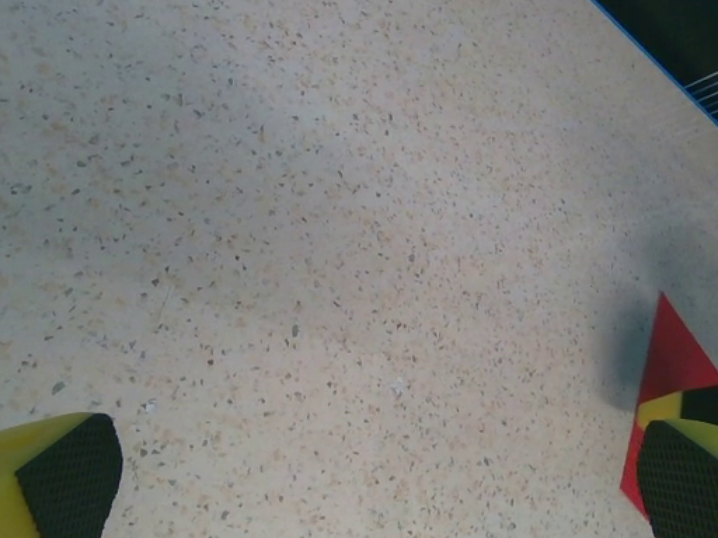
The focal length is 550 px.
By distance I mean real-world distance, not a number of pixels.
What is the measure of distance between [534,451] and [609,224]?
0.21m

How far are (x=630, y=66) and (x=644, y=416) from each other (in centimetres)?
37.2

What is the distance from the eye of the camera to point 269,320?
241 mm

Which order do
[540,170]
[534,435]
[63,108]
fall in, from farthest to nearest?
[540,170], [534,435], [63,108]

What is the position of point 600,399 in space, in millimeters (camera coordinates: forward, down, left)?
(382, 92, -169)

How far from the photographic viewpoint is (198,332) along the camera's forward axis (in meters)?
0.22

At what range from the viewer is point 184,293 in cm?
22.1

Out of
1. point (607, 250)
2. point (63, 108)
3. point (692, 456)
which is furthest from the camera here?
point (607, 250)

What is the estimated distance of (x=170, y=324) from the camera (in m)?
0.21

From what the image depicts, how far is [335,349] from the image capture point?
0.846ft

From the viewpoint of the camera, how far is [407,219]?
30.4cm

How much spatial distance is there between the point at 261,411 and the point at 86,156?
0.402 ft

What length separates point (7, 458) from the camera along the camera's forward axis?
7.5 cm

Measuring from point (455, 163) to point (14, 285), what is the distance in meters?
0.25

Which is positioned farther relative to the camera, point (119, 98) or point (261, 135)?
point (261, 135)

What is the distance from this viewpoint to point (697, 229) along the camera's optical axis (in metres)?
0.56

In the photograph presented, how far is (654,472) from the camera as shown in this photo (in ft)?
0.29

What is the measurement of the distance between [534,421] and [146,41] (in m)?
0.29

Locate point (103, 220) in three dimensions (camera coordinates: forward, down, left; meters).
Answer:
(0.207, -0.018, 0.097)

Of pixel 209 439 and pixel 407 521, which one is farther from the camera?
pixel 407 521

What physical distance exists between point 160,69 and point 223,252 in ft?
0.28

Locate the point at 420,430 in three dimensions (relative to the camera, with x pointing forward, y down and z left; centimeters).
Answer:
(27.8, 8.1, -3.1)
